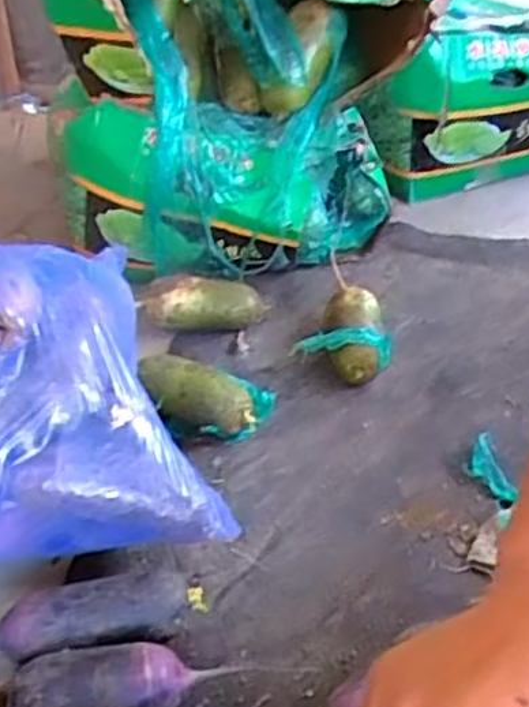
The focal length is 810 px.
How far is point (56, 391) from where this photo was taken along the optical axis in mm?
642

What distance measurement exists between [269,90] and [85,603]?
53.4cm

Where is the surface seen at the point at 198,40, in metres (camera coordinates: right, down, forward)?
(-0.079, -0.376, 0.970)

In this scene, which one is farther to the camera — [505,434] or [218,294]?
[218,294]

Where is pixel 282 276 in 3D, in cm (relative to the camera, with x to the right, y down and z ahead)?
(2.3, -9.6, 101.4)

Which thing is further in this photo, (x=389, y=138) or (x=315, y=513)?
(x=389, y=138)

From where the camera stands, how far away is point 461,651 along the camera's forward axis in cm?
27.5

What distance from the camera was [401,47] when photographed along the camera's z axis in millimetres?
869

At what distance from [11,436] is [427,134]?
71.6 cm

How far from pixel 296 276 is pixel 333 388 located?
0.606 feet

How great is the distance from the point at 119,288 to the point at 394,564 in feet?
1.16

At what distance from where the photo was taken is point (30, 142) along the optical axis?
1.15 meters

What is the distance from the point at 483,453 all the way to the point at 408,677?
1.837ft

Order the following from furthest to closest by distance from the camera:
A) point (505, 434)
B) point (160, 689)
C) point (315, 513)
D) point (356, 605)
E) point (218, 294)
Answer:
point (218, 294) → point (505, 434) → point (315, 513) → point (356, 605) → point (160, 689)

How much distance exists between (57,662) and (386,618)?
26.5 cm

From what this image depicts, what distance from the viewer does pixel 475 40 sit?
1.04 m

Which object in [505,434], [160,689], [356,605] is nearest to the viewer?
[160,689]

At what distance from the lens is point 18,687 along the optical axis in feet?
1.97

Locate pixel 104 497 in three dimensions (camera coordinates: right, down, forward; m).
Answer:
(-0.124, 0.112, 0.646)

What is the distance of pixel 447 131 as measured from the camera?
3.561ft

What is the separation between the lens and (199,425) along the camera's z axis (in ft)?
2.70

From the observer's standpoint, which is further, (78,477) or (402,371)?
(402,371)

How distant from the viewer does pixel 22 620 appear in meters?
0.63
